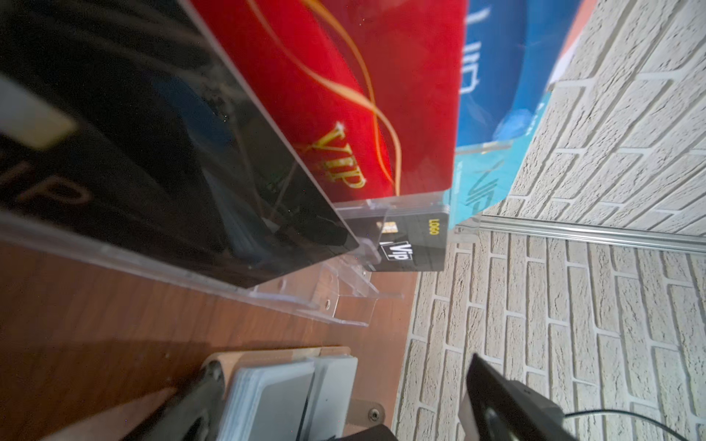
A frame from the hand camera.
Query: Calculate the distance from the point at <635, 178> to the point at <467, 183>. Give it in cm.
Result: 64.8
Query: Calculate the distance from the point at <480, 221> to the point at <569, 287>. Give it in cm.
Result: 26.9
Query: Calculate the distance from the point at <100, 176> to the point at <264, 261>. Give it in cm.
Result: 4.7
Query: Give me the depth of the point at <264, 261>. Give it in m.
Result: 0.082
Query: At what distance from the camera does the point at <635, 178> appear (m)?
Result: 0.509
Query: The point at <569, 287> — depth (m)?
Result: 0.656
